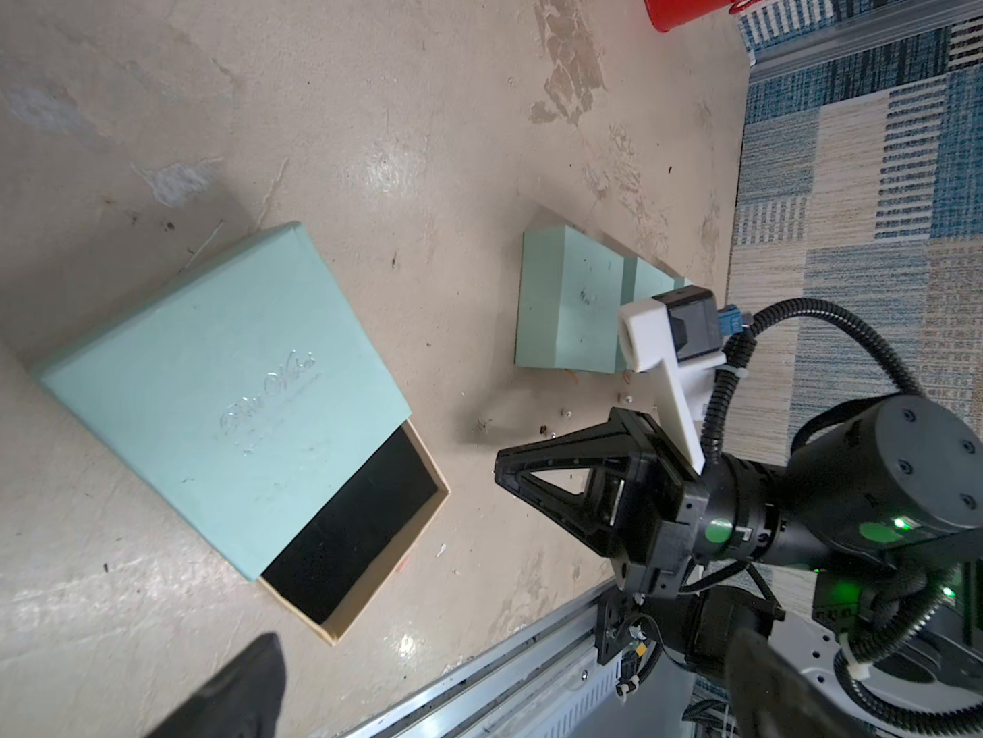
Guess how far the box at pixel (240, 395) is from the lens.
~5.9 inches

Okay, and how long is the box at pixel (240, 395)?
~5.7 inches

